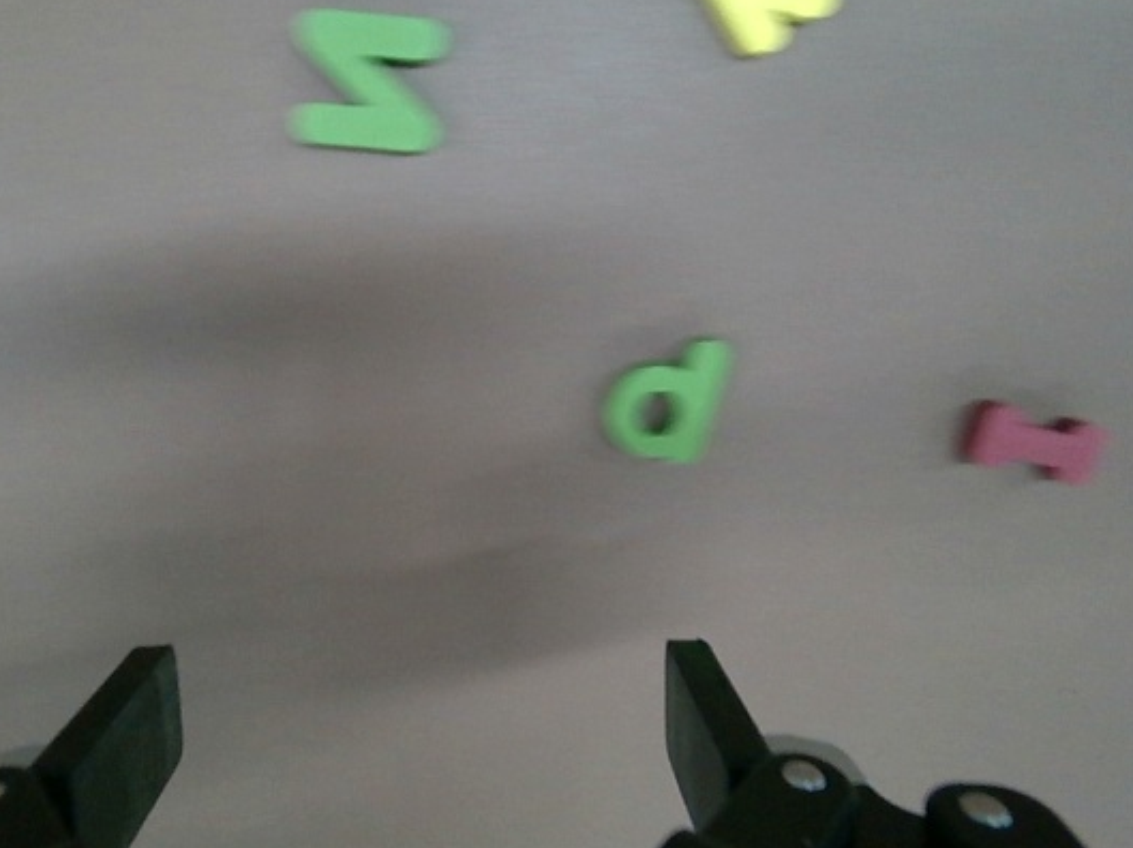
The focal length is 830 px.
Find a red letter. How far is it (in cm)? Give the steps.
Position in the image: (1029, 442)
Edge pixels: (962, 428), (1096, 455)
Size in pixels = sqrt((1096 - 962)**2 + (455 - 428)**2) = 137 px
True size ~ 3.4 cm
Distance from the camera = focal length * true size / size in pixels = 830 * 3.4 / 137 = 20.6 cm
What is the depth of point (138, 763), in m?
0.13
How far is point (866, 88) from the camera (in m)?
0.20
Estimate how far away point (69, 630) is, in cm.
21.6
